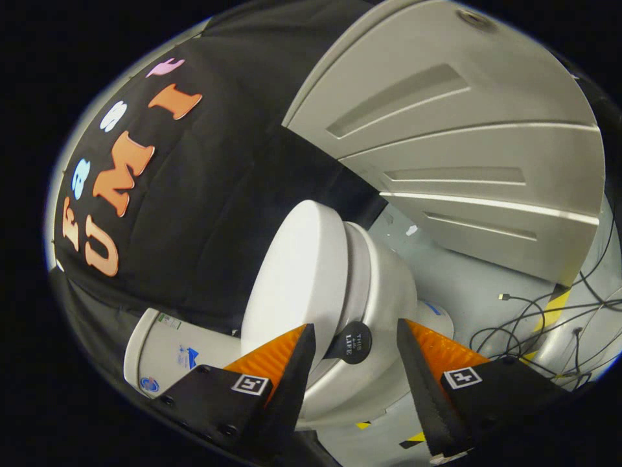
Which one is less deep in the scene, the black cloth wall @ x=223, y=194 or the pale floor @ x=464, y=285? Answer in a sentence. Checking the black cloth wall @ x=223, y=194 against the pale floor @ x=464, y=285, the one with less depth is the pale floor.
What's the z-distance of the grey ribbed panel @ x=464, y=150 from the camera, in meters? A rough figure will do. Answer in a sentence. From where the picture was taken, the grey ribbed panel @ x=464, y=150 is about 0.13 meters away.
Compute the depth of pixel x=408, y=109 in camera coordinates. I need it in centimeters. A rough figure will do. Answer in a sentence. The range from the camera to pixel x=408, y=109 is 13 centimeters.
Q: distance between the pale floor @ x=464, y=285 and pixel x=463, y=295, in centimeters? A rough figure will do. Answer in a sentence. Pixel x=463, y=295 lies at a distance from the pale floor @ x=464, y=285 of about 3 centimeters.
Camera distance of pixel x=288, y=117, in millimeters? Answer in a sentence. Pixel x=288, y=117 appears at a camera distance of 289 millimeters.
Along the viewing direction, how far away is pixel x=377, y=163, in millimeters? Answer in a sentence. In camera coordinates, pixel x=377, y=163 has a depth of 283 millimeters.
